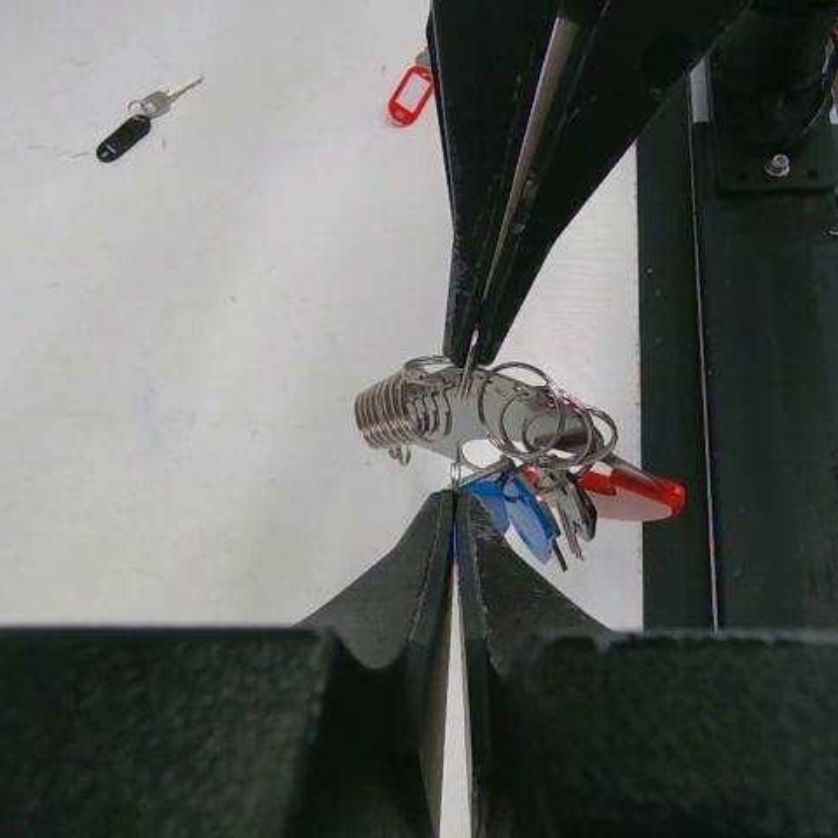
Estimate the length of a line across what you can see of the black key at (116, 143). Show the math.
Real size ≈ 4.6 cm
Opposite edges: (100, 157), (147, 118)
Apparent size = √((147 - 100)² + (157 - 118)²) = 61 px
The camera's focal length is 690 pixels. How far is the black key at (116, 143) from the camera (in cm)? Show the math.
Depth = focal length × real size / apparent size = 690 × 4.6 / 61 = 52.0 cm
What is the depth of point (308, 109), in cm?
50.2
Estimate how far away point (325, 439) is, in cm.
40.3
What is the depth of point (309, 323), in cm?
43.3
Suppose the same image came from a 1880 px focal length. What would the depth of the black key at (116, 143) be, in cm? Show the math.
Depth = focal length × real size / apparent size = 1880 × 4.6 / 61 = 141.8 cm
